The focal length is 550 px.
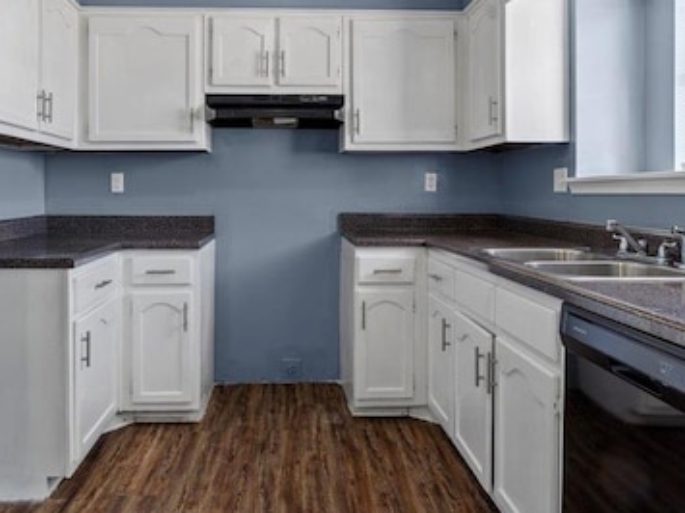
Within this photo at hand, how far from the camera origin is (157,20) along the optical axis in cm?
282

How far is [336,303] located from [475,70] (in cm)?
155

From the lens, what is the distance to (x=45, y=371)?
80.3 inches

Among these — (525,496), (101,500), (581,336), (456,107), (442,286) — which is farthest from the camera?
(456,107)

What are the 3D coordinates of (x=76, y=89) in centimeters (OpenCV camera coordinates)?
(-143, -90, 278)

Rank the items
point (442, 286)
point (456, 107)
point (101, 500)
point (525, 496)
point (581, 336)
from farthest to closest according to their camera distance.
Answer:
1. point (456, 107)
2. point (442, 286)
3. point (101, 500)
4. point (525, 496)
5. point (581, 336)

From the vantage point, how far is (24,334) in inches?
78.9

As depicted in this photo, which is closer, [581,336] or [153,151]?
[581,336]

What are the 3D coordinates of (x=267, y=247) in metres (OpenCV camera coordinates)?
(-0.46, -0.06, 3.30)

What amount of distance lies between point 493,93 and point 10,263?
7.20 ft

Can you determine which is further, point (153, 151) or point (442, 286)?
point (153, 151)

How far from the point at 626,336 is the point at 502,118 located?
1522 mm

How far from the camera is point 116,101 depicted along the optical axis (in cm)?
284

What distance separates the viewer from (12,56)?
206 cm

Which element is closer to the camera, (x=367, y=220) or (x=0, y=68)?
(x=0, y=68)

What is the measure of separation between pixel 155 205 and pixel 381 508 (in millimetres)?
2049

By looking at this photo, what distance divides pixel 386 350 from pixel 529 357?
121 cm

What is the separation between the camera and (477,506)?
2.14m

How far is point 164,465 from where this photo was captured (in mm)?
2380

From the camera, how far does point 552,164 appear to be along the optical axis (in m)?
2.67

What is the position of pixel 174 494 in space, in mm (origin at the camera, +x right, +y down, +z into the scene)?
(-644, 891, 2163)

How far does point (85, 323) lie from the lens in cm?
220

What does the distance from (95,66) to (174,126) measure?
0.54 meters
